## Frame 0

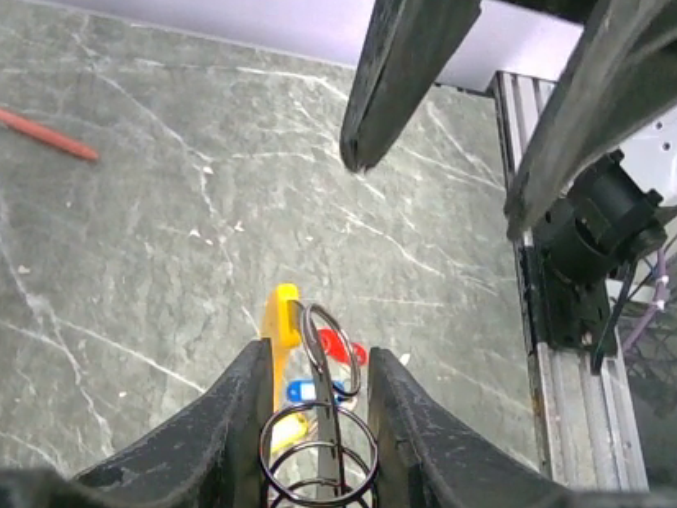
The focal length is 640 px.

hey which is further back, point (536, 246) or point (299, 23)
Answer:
point (299, 23)
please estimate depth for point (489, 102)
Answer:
79.7 cm
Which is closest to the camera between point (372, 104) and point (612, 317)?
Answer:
point (372, 104)
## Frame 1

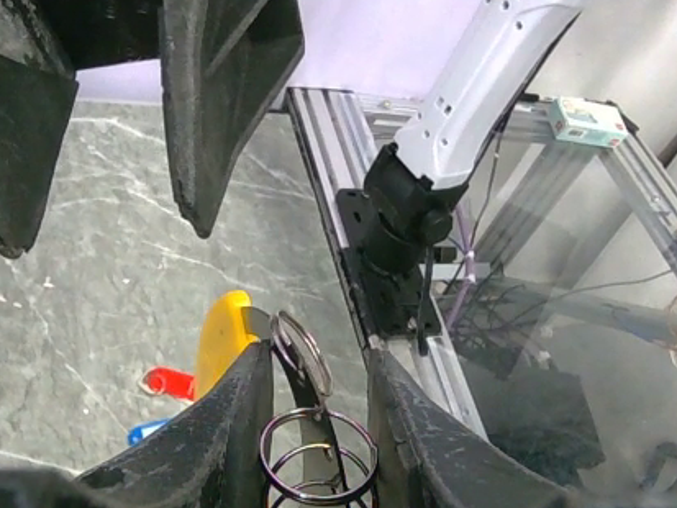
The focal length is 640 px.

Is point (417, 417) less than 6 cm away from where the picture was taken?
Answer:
nope
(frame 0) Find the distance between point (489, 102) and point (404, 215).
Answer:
23.3 cm
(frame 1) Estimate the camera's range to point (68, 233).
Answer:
61.1 cm
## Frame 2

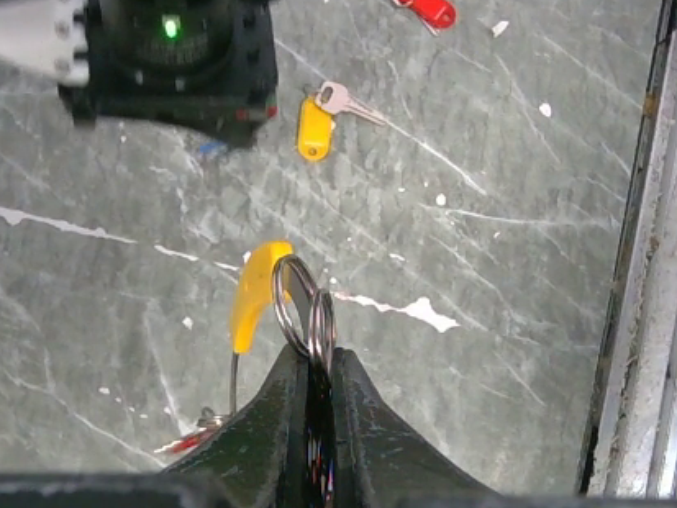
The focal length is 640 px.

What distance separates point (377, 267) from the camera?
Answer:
44.9 cm
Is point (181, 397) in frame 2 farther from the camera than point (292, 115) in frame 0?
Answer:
nope
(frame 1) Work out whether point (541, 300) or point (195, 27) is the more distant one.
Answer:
point (541, 300)
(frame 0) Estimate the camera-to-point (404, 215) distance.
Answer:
66.0 cm
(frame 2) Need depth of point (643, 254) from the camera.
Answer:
46.8 cm
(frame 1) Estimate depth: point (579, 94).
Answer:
123.4 cm
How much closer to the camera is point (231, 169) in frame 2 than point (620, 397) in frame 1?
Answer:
41.6 cm
